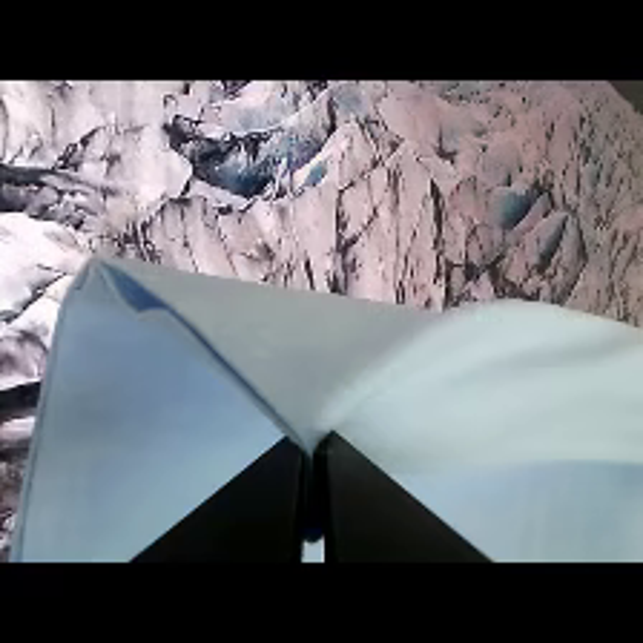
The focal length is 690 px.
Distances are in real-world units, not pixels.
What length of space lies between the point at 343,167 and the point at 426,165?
0.067 meters

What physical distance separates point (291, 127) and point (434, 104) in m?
0.112

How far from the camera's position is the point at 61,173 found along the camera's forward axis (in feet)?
0.958

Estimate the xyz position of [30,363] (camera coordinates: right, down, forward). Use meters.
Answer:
(-0.112, 0.013, 0.286)

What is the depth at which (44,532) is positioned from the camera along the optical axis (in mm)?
277

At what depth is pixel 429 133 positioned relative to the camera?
1.385 feet

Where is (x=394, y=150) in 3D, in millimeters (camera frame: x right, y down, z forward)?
(55, -107, 405)

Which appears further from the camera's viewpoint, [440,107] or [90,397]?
[440,107]

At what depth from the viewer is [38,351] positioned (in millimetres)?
288

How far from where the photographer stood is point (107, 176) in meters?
0.304

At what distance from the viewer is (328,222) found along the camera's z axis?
0.378m

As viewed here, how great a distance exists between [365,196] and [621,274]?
279 mm

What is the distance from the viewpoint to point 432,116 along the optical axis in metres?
0.423

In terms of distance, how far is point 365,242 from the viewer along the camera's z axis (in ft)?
1.294

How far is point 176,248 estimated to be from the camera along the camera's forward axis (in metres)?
0.324

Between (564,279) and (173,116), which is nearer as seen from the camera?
(173,116)

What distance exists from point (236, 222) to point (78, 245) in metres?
0.081

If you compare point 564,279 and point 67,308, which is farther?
point 564,279

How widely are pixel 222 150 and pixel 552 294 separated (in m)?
0.285

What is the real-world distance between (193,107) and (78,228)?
83mm

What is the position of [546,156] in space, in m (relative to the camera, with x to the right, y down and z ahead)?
(0.176, -0.126, 0.493)
